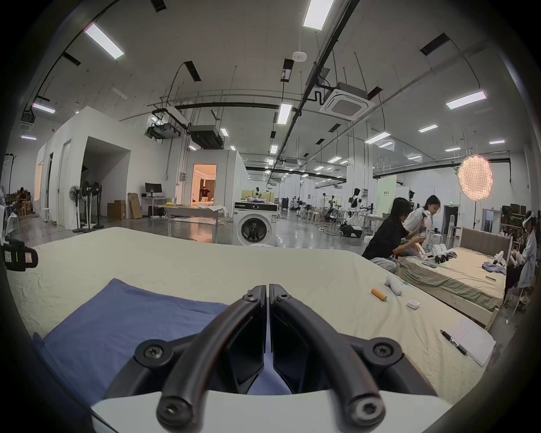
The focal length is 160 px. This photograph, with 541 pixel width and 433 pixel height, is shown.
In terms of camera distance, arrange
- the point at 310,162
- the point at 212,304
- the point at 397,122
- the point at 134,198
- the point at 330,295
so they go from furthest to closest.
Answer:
the point at 310,162
the point at 397,122
the point at 134,198
the point at 330,295
the point at 212,304

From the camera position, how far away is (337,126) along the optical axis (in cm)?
698.7

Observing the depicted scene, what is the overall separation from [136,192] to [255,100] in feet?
18.662

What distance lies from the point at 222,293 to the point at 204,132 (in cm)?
613.4

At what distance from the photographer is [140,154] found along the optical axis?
163.27 inches

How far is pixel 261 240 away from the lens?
2169 mm

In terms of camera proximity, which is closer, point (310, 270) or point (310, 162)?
point (310, 270)

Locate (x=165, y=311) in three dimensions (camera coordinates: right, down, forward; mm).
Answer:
(-277, 250, 315)

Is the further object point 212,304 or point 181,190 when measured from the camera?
point 181,190

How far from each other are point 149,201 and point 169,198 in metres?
0.847

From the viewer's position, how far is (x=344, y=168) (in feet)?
27.004

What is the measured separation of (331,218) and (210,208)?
6933mm

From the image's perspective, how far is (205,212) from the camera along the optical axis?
6.388 ft

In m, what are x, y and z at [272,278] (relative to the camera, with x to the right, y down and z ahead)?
(0.006, 0.245, 0.606)

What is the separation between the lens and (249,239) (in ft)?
7.306

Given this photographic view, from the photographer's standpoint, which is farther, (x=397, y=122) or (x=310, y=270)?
(x=397, y=122)

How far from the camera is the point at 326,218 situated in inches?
301.80

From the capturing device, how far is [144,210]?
4774 millimetres

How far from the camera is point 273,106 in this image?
3954 millimetres

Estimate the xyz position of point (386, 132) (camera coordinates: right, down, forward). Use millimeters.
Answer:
(3545, -2599, 3621)

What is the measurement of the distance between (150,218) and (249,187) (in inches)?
199.56

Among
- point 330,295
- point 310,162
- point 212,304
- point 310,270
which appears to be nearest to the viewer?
point 212,304

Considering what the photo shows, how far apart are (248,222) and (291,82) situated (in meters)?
5.411
